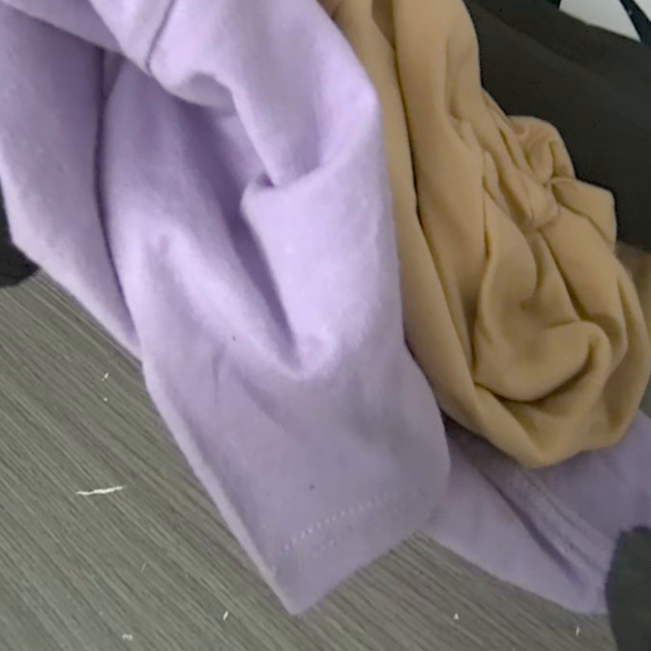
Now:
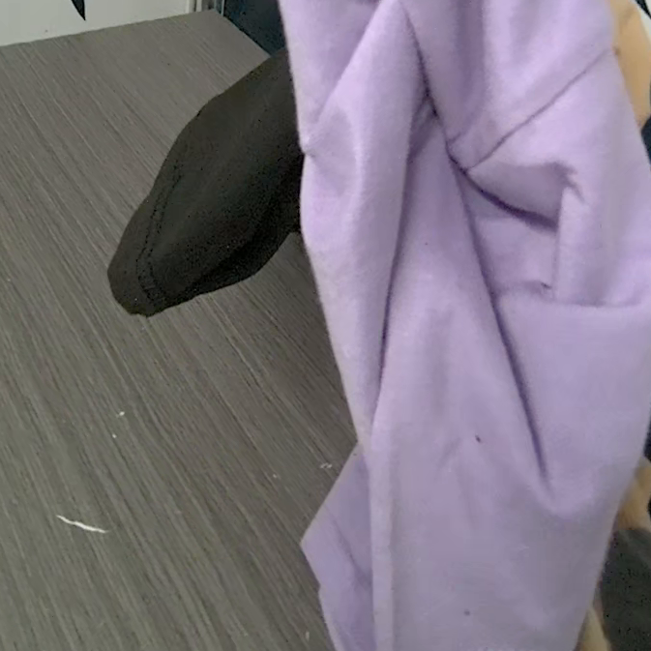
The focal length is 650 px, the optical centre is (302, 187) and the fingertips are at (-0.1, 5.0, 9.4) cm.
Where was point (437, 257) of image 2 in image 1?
[142, 193]
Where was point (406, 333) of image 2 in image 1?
[132, 276]
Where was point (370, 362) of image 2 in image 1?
[117, 314]
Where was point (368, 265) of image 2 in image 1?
[61, 239]
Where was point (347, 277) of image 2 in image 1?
[49, 257]
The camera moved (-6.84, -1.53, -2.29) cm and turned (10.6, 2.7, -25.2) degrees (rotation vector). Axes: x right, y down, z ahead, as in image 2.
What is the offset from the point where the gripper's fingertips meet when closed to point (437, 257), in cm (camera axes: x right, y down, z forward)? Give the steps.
Same point in image 1: (142, 193)
Lens distortion: small
Corrected for the turn = (142, 193) rotated by (-10.6, -2.7, 25.2) degrees = (95, 234)
Parallax in x = 95 - 437 = -342 px
Pixels from centre = 95 - 302 = -207 px
Depth = (focal length * move right - pixels from centre * move ahead) / parallax = (650 * (-6.84) - (-207) * (-2.29)) / (-342) = (-4446 - 474.03) / (-342) = -4920.03 / (-342) = 14.4 cm
Right of the camera = (x - centre x) * depth / focal length = (437 - 302) * 14.4 / 650 = 3.0 cm
Down from the camera = (y - centre y) * depth / focal length = (257 - 187) * 14.4 / 650 = 1.6 cm
From the fingertips = (right, down, depth) - fingertips = (3.0, 1.6, 14.4) - (-0.1, 5.0, 9.4) = (3.1, -3.4, 5.0) cm
Would the fingertips close on that exact spot? no
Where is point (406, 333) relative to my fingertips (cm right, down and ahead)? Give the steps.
Same point in image 1: (132, 276)
Lens distortion: small
Corrected for the turn = (132, 276) rotated by (-10.6, -2.7, 25.2) degrees = (44, 308)
Parallax in x = 44 - 406 = -362 px
Pixels from centre = 44 - 302 = -258 px
Depth = (focal length * move right - pixels from centre * move ahead) / parallax = (650 * (-6.84) - (-258) * (-2.29)) / (-362) = (-4446 - 590.82) / (-362) = -5036.82 / (-362) = 13.9 cm
Right of the camera ~ 2.2 cm
Down from the camera ~ 2.9 cm
From the fingertips = (right, down, depth) - fingertips = (2.2, 2.9, 13.9) - (-0.1, 5.0, 9.4) = (2.3, -2.1, 4.5) cm
Would the fingertips close on that exact spot? no
